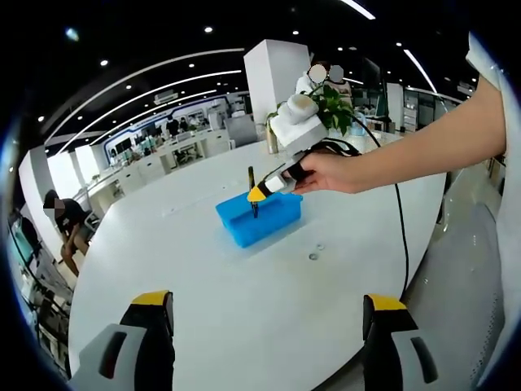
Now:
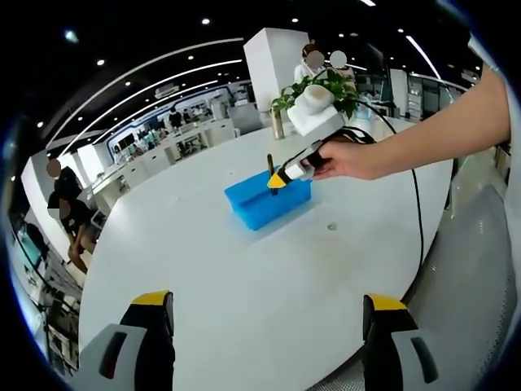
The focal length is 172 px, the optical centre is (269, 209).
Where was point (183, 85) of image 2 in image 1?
[182, 92]
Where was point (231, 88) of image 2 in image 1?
[229, 98]
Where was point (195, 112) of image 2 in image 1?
[192, 121]
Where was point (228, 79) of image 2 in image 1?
[227, 89]
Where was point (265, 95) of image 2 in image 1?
[262, 107]
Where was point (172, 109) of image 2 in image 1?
[170, 117]
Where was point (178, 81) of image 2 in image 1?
[178, 88]
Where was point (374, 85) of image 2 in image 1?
[371, 100]
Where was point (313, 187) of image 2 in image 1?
[302, 205]
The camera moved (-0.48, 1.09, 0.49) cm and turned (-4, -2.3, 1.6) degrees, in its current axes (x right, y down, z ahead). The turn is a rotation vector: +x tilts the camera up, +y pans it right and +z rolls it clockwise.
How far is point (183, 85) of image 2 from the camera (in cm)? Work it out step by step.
Same point in image 1: (182, 92)
Lens distortion: too large to triangulate
Estimated depth ≈ 359.3 cm
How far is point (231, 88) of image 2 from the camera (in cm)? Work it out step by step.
Same point in image 1: (229, 98)
Lens distortion: too large to triangulate
Estimated depth ≈ 423.7 cm
